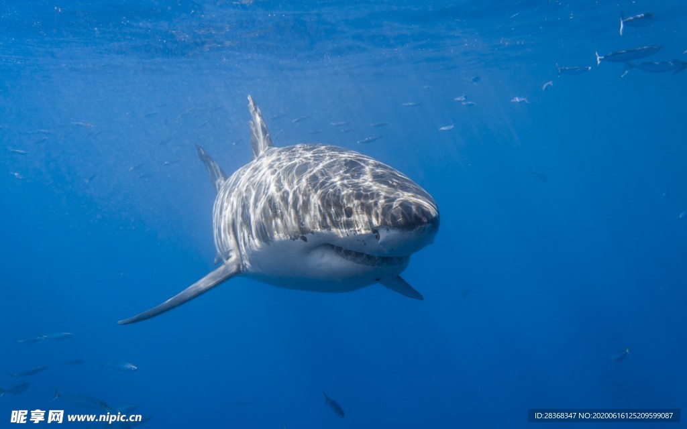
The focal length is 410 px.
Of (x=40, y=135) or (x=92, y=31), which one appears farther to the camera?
(x=40, y=135)

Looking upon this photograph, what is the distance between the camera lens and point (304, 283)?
3.99 meters

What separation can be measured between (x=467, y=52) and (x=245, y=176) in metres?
28.1

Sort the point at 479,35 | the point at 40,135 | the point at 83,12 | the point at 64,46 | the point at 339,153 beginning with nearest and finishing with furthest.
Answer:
the point at 339,153, the point at 83,12, the point at 64,46, the point at 479,35, the point at 40,135

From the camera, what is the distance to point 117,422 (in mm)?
9602

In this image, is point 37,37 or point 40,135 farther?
point 40,135

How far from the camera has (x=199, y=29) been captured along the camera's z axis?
19.1 metres

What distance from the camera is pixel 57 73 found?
25266 mm

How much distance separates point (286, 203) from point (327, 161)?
0.74 meters

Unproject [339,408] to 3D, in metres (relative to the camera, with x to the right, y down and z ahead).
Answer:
(-0.10, 4.40, 9.27)

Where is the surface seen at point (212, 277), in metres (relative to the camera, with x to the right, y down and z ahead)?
(-1.49, 0.71, 4.66)

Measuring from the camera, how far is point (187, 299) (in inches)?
164

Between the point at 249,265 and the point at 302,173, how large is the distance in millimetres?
1398

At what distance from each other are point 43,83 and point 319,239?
33.0 m

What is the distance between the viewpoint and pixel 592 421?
17.1m

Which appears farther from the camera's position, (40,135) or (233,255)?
(40,135)

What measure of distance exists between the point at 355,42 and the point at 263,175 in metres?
21.7

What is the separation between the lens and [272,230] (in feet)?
12.2

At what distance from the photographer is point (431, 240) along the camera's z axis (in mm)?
2680

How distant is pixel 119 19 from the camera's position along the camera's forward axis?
17.0 meters

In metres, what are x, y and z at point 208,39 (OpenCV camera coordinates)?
(-6.89, -8.96, 20.95)

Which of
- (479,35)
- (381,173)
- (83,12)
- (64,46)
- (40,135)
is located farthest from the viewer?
(40,135)

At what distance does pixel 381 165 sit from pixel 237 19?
17.2 m
